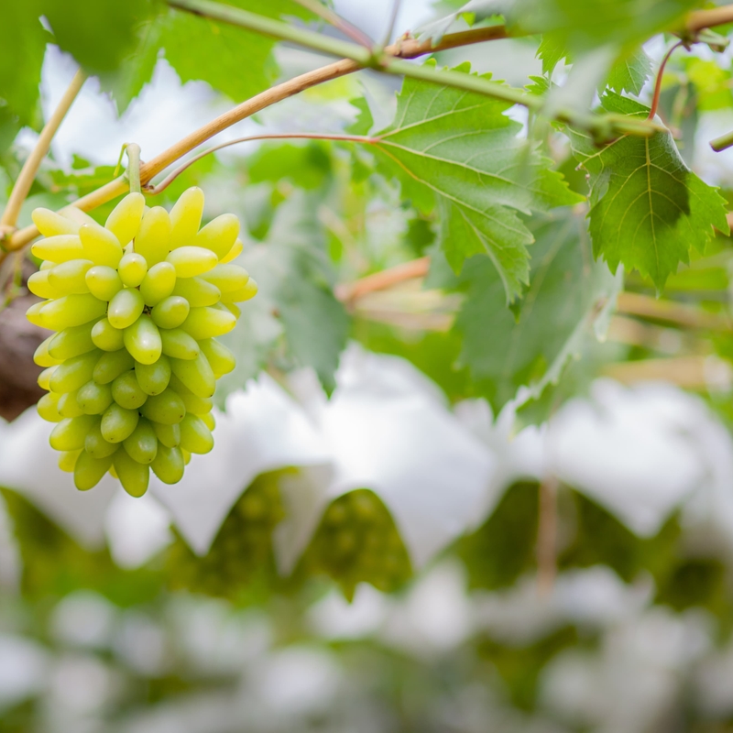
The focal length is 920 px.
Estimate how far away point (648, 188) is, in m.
0.584
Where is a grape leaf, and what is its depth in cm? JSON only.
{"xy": [472, 174], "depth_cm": 60.2}
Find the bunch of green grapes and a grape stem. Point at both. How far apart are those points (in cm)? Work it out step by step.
Bunch of green grapes: at (134, 335), depth ≈ 49.2 cm
Grape stem: at (201, 136), depth ≈ 53.8 cm
Difference in the image plane ≈ 12.2 cm
Depth difference = 53.8 − 49.2 = 4.6 cm
Straight-line distance = √(difference in the image plane² + depth difference²) = √(12.2² + 4.6²) = 13.0 cm
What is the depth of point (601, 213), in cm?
59.0
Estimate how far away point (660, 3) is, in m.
0.414
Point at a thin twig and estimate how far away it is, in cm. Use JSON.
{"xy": [13, 208], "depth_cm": 59.8}
